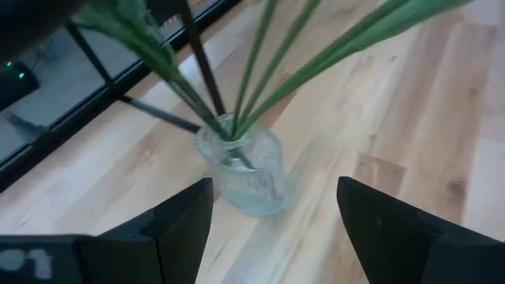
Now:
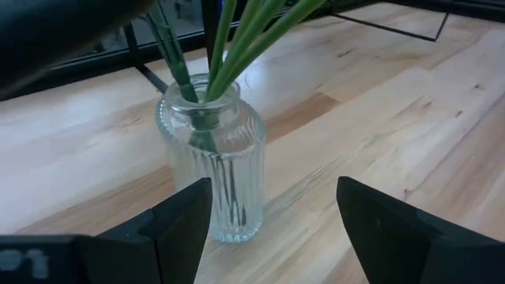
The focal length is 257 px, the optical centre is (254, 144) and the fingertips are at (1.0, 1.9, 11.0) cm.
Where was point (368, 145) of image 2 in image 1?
[339, 107]
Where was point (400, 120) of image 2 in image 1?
[354, 78]
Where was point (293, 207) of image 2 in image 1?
[304, 174]
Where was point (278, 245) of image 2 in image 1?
[303, 205]
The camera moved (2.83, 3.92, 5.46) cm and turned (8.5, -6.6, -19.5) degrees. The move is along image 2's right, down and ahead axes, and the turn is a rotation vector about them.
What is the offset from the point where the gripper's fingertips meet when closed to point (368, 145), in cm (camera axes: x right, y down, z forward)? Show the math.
Match in image 1: (339, 107)
Lens distortion: small
With the camera's turn undone = (339, 107) rotated by (-8.5, 6.6, 19.5) degrees = (374, 181)
Parallax in y = 181 − 145 = 36 px
Pixels from centre = 181 − 144 = 37 px
Depth = (focal length × move down − pixels from centre × move ahead) ÷ parallax = (257 × 3.92 − 37 × 5.46) ÷ 36 = (1007.44 − 202.02) ÷ 36 = 805.42 ÷ 36 = 22.4 cm
Right of the camera ≈ 10.1 cm
Down from the camera ≈ 0.1 cm
Offset = (right, down, depth) − fingertips = (10.1, 0.1, 22.4) − (1.0, 1.9, 11.0) = (9.1, -1.8, 11.4) cm
Is that point where the fingertips would close? no
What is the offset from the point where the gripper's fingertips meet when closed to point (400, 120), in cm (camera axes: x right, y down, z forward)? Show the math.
Match in image 1: (354, 78)
Lens distortion: small
With the camera's turn undone = (354, 78) rotated by (-8.5, 6.6, 19.5) degrees = (398, 158)
Parallax in y = 158 − 120 = 38 px
Pixels from centre = 158 − 144 = 14 px
Depth = (focal length × move down − pixels from centre × move ahead) ÷ parallax = (257 × 3.92 − 14 × 5.46) ÷ 38 = (1007.44 − 76.44) ÷ 38 = 931 ÷ 38 = 24.5 cm
Right of the camera ≈ 14.1 cm
Down from the camera ≈ -2.3 cm
Offset = (right, down, depth) − fingertips = (14.1, -2.3, 24.5) − (1.0, 1.9, 11.0) = (13.1, -4.2, 13.5) cm
Is that point where the fingertips would close? no
